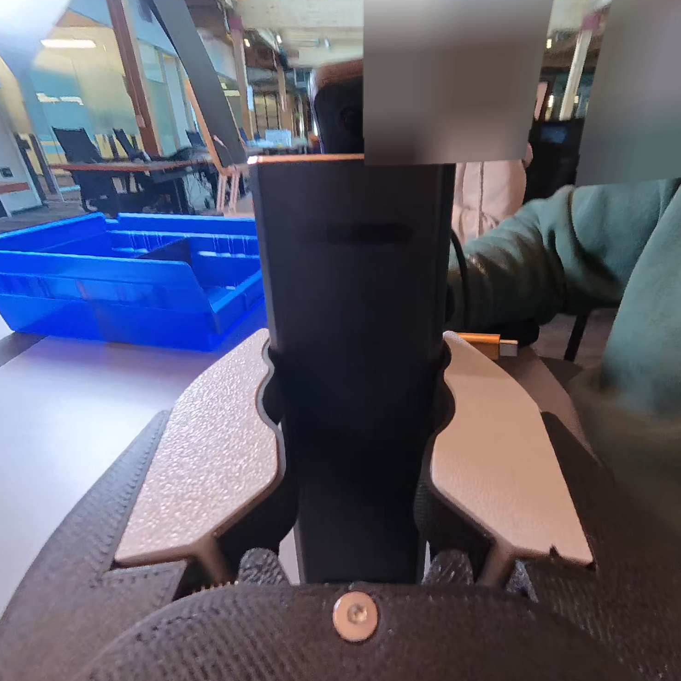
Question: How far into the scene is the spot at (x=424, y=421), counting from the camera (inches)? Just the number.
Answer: 4.3

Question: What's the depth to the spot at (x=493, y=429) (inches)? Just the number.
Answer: 3.3

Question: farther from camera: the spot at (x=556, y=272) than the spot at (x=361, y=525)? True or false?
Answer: True

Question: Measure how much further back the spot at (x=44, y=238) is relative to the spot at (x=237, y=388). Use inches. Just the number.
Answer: 16.1

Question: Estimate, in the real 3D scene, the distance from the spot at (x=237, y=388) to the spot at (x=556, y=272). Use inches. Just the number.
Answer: 15.3

